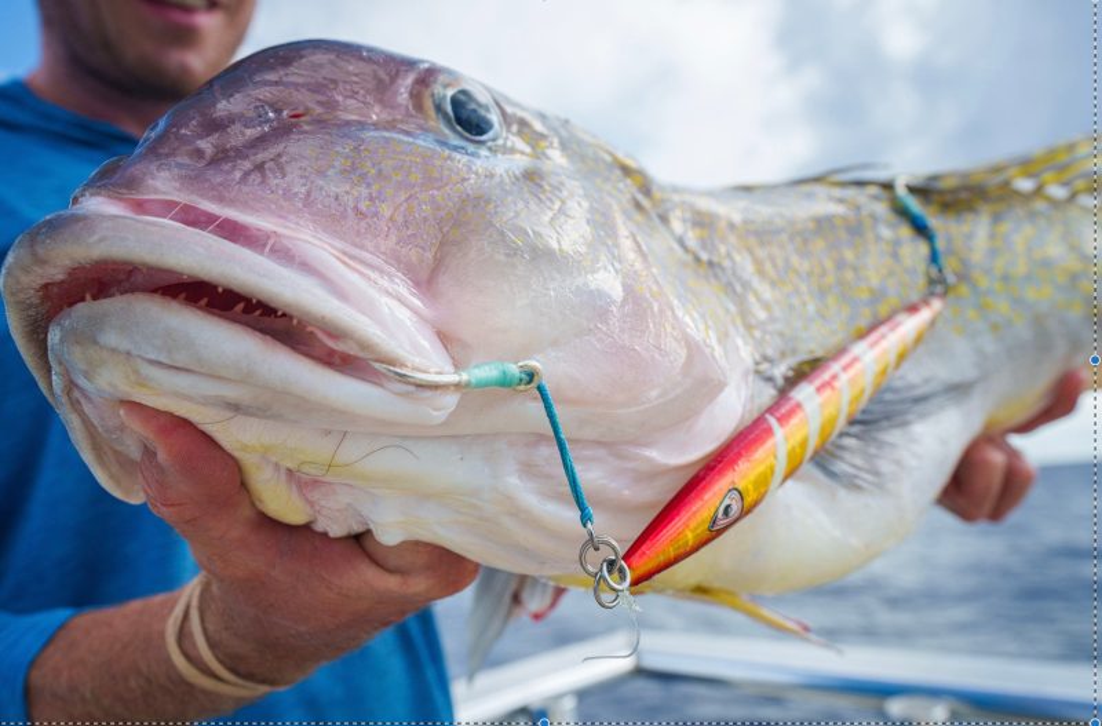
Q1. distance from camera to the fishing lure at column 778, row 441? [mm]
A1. 383 millimetres.

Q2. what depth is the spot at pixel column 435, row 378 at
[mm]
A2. 293 millimetres.

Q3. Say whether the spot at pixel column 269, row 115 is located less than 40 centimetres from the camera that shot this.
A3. Yes.

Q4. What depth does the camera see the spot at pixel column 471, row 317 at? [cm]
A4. 31.9 centimetres.

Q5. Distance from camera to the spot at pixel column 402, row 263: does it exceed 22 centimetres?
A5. Yes.

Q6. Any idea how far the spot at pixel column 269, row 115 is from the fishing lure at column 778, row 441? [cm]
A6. 20.6 centimetres.

